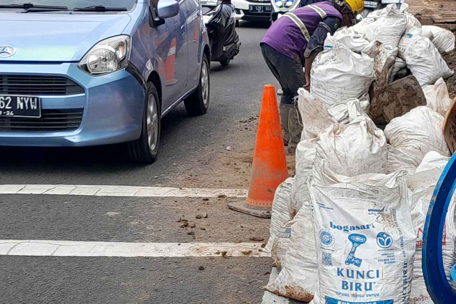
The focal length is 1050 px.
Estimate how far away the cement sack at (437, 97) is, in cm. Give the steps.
Edges: (434, 82), (446, 116)
Real span ≈ 28.4 cm
Apparent span = √((446 - 434)² + (116 - 82)²) = 36 px
Depth = focal length · real span / apparent span = 1050 · 28.4 / 36 = 828.3 cm
